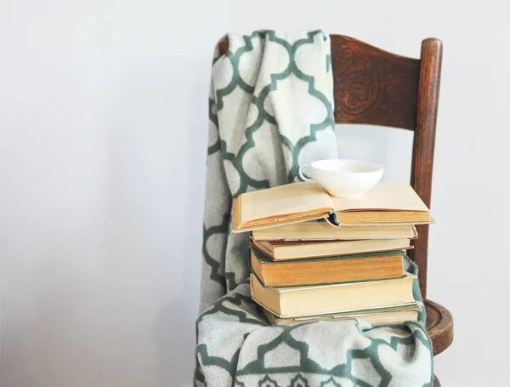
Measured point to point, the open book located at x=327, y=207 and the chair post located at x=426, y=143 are 0.32 metres apart.
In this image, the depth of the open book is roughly 0.99 metres.
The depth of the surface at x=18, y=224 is 1.49 metres.
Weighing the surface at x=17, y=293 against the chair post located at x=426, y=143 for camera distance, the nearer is the chair post located at x=426, y=143.
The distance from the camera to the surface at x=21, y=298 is 1.52 metres.
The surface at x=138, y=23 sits 1.42 metres from the camera.
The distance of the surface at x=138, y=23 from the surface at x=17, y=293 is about 0.56 metres.
